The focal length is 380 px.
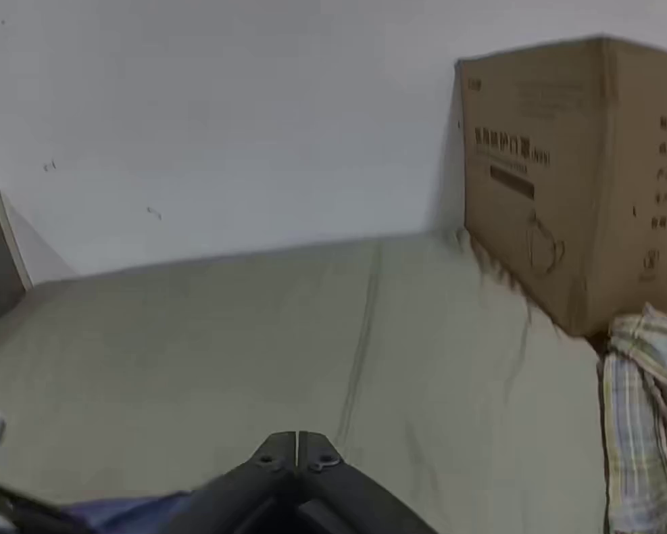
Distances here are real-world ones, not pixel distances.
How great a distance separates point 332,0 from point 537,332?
0.914 metres

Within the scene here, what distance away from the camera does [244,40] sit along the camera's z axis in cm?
88.3

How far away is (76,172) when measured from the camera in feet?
3.228

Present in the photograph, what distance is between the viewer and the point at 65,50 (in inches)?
32.59

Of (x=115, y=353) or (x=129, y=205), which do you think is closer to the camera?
(x=115, y=353)

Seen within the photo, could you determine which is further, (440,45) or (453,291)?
(440,45)

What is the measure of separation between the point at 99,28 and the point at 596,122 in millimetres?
1201

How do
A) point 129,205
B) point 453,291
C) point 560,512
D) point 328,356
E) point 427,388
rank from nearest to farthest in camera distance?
point 560,512 < point 427,388 < point 328,356 < point 453,291 < point 129,205

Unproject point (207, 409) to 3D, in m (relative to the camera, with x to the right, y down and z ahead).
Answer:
(-0.184, 0.211, 0.521)

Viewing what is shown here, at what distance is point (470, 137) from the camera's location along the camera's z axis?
967 mm

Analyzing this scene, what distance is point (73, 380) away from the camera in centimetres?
59.2

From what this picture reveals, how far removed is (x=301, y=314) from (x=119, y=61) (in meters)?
0.870

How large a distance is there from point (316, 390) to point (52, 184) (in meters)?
1.078

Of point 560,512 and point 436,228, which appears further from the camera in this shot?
point 436,228

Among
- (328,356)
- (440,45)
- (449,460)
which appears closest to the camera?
(449,460)

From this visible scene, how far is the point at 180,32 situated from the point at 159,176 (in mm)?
415

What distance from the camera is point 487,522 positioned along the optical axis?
32.5 centimetres

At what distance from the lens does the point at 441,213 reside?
1.112m

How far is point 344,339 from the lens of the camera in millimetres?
659

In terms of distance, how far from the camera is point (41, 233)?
41.32 inches

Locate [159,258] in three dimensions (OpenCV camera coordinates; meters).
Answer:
(-0.542, -0.028, 1.118)

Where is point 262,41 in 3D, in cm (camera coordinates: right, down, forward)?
(-17.6, -59.6, 88.8)

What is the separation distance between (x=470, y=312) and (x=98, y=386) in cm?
69.5
